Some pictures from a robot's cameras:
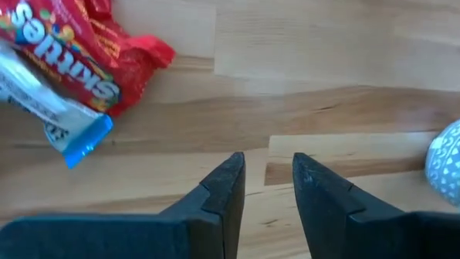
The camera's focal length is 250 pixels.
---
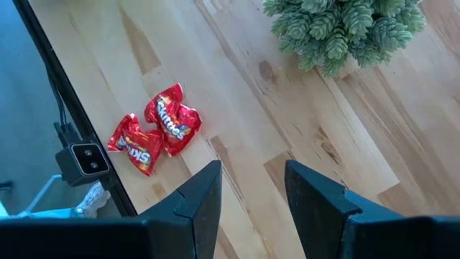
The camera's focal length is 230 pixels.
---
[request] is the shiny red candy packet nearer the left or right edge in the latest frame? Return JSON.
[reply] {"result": "left"}
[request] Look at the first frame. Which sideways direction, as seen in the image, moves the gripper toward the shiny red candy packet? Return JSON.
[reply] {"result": "left"}
